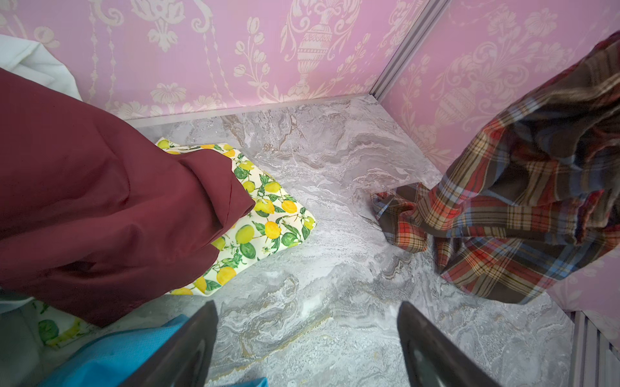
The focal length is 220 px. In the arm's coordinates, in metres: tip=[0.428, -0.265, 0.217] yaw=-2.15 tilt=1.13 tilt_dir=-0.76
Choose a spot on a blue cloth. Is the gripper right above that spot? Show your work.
Blue cloth: at (110, 358)
Spot straight below the gripper: (241, 344)
Offset right in the image ≈ -0.101 m
Offset up in the image ≈ -0.011 m
Image right, in the arm's axes = (cos(yaw), sin(yaw)) = (cos(-2.15), sin(-2.15)) = (-0.547, -0.837)
Image up, in the arm's axes = (-sin(yaw), cos(yaw)) = (0.837, -0.547)
Move = offset right × image right + offset up × image up = -0.101 × (-0.547, -0.837) + (-0.011) × (0.837, -0.547) = (0.046, 0.091) m
New position = tip + move = (0.428, -0.265) + (0.046, 0.091) = (0.474, -0.174) m
Length of the move = √(0.046² + 0.091²) = 0.102 m
Lined up (within 0.02 m)? 0.102 ≥ 0.02, so no
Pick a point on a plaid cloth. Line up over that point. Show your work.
Plaid cloth: at (520, 213)
Spot straight below the gripper: (241, 344)
Offset right in the image ≈ 0.315 m
Offset up in the image ≈ 0.128 m
Image right, in the arm's axes = (cos(yaw), sin(yaw)) = (cos(-2.15), sin(-2.15)) = (-0.547, -0.837)
Image up, in the arm's axes = (-sin(yaw), cos(yaw)) = (0.837, -0.547)
Move = offset right × image right + offset up × image up = 0.315 × (-0.547, -0.837) + 0.128 × (0.837, -0.547) = (-0.065, -0.334) m
New position = tip + move = (0.428, -0.265) + (-0.065, -0.334) = (0.363, -0.599) m
Length of the move = √((-0.065)² + (-0.334)²) = 0.340 m
Lined up to begin with (within 0.02 m)? 0.340 ≥ 0.02, so no
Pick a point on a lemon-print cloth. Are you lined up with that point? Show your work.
Lemon-print cloth: at (278, 224)
Spot straight below the gripper: (241, 344)
Offset right in the image ≈ 0.023 m
Offset up in the image ≈ 0.124 m
Image right, in the arm's axes = (cos(yaw), sin(yaw)) = (cos(-2.15), sin(-2.15)) = (-0.547, -0.837)
Image up, in the arm's axes = (-sin(yaw), cos(yaw)) = (0.837, -0.547)
Move = offset right × image right + offset up × image up = 0.023 × (-0.547, -0.837) + 0.124 × (0.837, -0.547) = (0.091, -0.087) m
New position = tip + move = (0.428, -0.265) + (0.091, -0.087) = (0.519, -0.352) m
Length of the move = √(0.091² + (-0.087)²) = 0.126 m
Lined up (within 0.02 m)? 0.126 ≥ 0.02, so no
